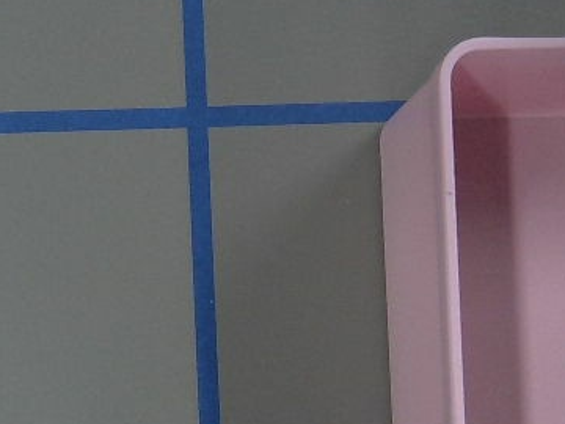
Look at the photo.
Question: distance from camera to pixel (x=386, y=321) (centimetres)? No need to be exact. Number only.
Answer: 36

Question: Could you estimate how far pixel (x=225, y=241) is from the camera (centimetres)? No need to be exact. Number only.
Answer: 35

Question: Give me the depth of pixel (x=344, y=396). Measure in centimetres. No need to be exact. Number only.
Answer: 36

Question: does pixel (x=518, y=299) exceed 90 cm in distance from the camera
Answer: no

